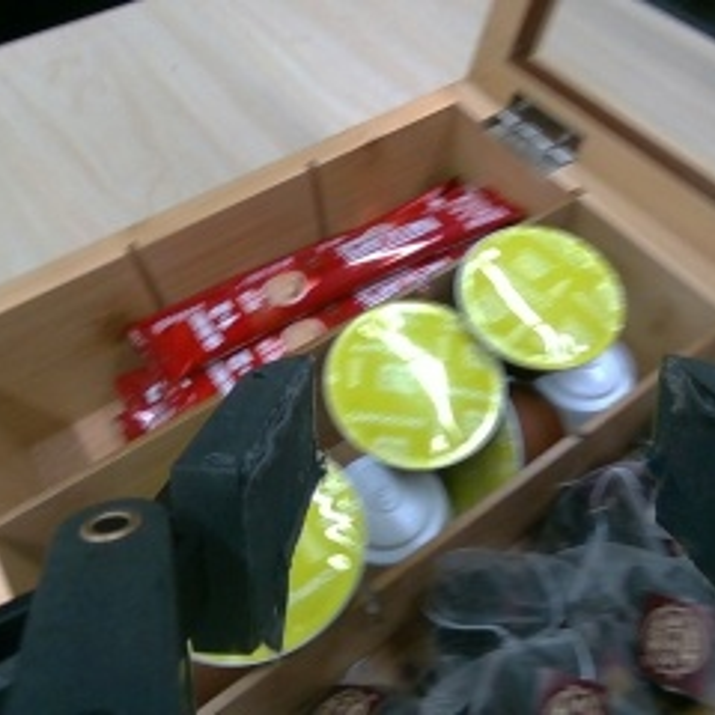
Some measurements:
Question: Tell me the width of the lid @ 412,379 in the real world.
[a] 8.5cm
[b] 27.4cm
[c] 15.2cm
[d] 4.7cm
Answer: [d] 4.7cm

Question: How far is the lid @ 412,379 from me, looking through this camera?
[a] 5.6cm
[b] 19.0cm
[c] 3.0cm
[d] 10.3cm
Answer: [b] 19.0cm

